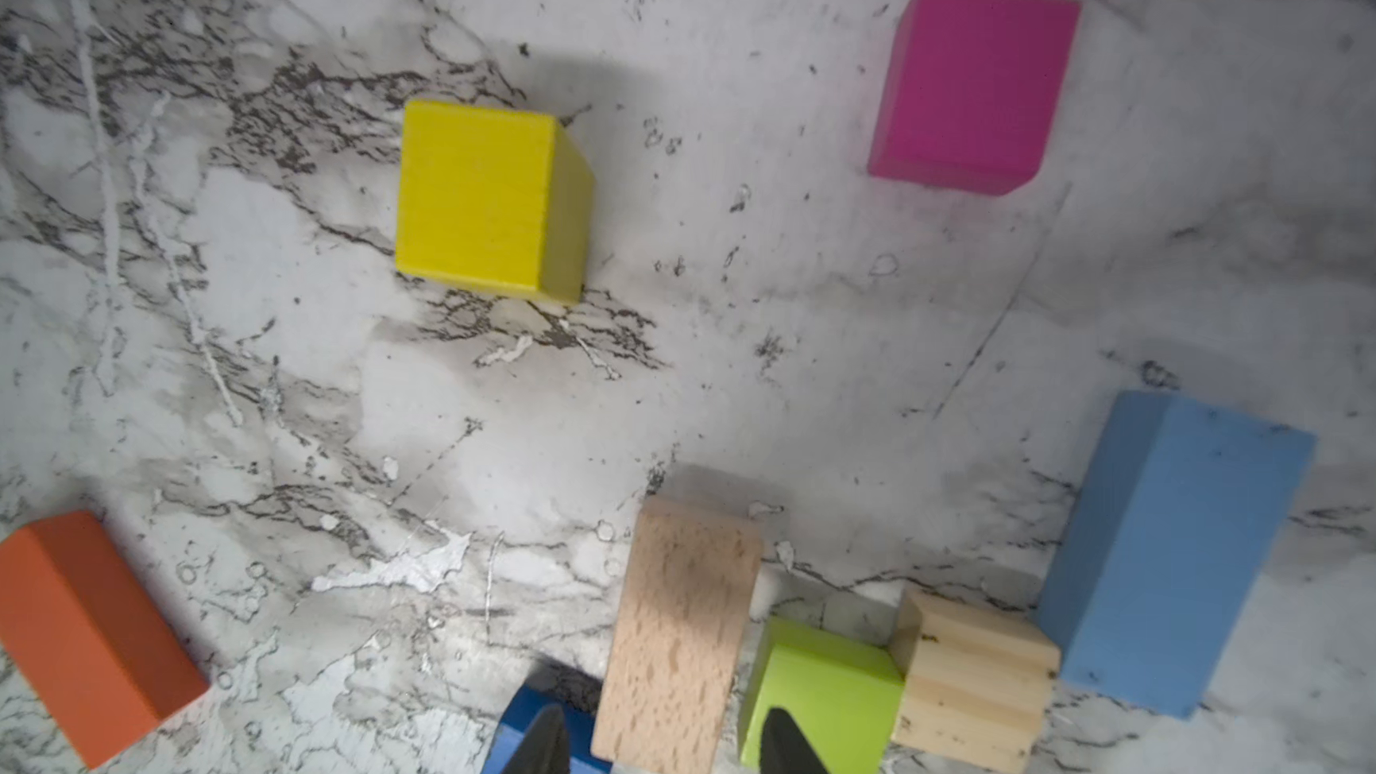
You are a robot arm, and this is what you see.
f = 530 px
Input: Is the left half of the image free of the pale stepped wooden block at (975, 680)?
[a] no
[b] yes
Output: b
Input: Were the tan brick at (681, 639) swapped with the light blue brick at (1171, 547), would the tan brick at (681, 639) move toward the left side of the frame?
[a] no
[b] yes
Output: a
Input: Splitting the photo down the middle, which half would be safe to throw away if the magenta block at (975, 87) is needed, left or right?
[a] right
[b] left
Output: b
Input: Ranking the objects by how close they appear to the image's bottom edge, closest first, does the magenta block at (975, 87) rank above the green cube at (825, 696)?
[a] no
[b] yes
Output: a
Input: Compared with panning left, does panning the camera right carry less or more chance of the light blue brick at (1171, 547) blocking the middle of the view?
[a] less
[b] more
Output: b
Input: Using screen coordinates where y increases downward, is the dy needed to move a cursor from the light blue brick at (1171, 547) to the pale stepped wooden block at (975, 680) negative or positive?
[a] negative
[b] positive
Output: b
